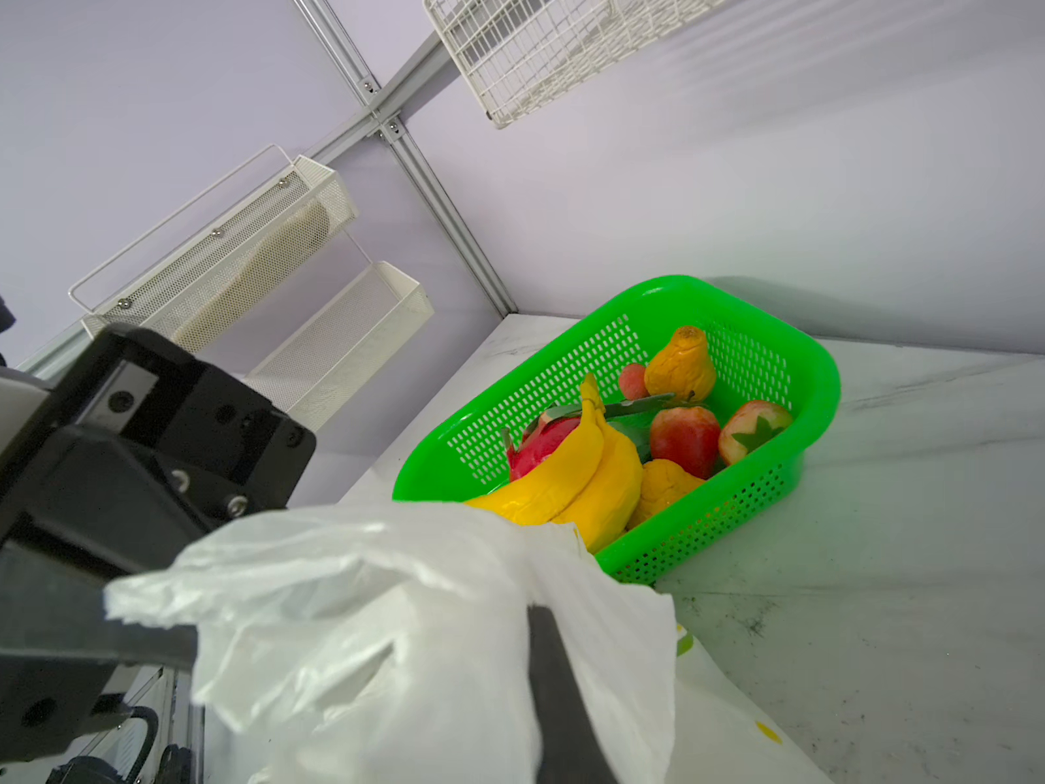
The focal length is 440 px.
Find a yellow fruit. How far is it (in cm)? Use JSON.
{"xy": [680, 371], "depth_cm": 41.2}
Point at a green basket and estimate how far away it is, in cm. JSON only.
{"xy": [771, 363], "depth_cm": 34.3}
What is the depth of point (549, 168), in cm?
55.9
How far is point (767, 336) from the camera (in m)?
0.335
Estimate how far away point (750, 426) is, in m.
0.325
